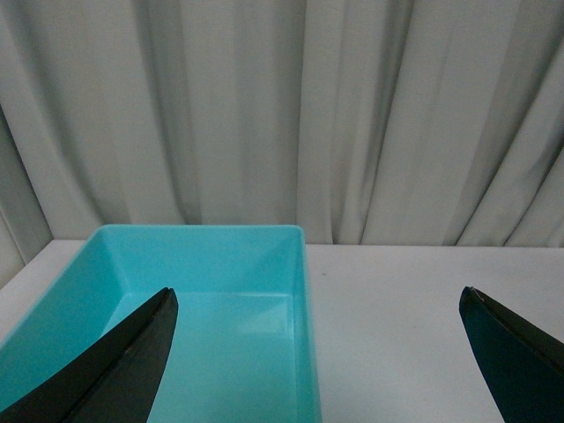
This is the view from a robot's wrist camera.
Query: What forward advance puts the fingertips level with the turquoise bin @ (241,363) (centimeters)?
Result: 16.5
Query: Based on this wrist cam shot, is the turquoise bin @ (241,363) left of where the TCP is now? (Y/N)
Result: Y
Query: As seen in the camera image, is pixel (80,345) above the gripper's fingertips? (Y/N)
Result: N
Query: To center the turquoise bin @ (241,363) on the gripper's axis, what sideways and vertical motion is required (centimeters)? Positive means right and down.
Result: (-5.0, 24.9)
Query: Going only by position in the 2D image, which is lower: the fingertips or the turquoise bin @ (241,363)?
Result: the turquoise bin @ (241,363)
